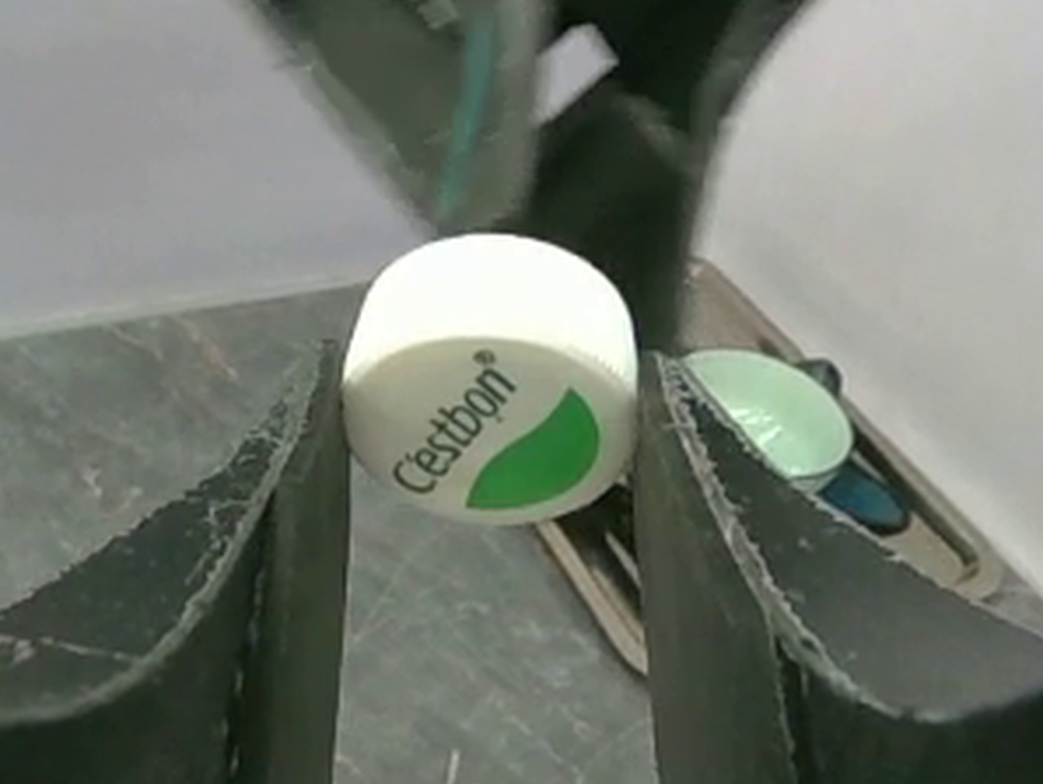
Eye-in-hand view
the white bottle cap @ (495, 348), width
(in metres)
0.028 m
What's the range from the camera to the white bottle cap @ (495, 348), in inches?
5.1 in
